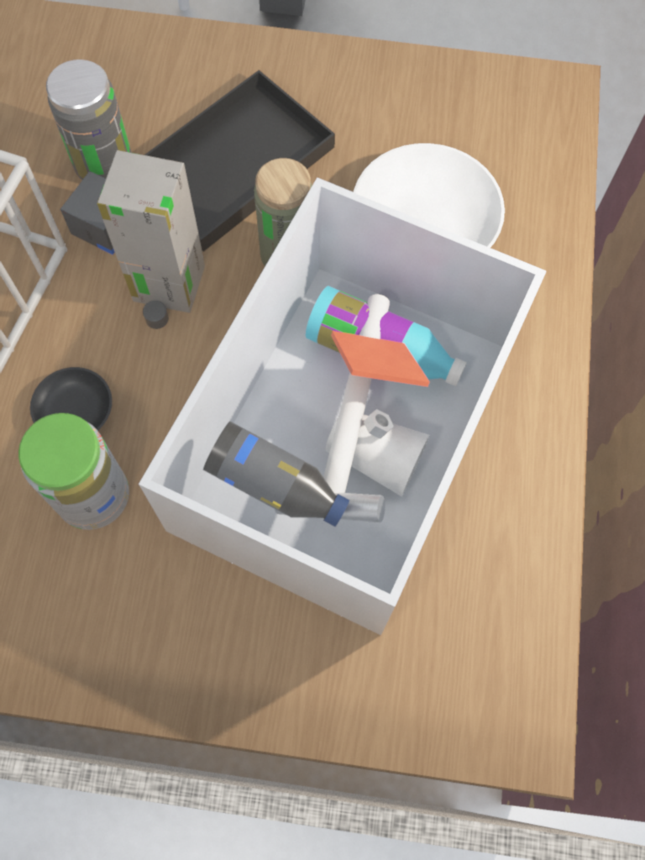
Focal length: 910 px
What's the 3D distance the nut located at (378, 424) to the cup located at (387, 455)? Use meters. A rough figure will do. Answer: 0.04 m.
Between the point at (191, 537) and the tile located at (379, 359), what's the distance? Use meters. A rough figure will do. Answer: 0.27 m.
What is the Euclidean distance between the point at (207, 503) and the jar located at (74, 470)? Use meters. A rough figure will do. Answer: 0.19 m.
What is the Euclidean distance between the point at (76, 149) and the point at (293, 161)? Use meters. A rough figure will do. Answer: 0.28 m.
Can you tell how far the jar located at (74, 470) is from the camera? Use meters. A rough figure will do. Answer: 0.87 m.
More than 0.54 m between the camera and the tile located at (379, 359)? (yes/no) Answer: Yes.
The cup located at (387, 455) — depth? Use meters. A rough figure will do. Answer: 0.96 m.
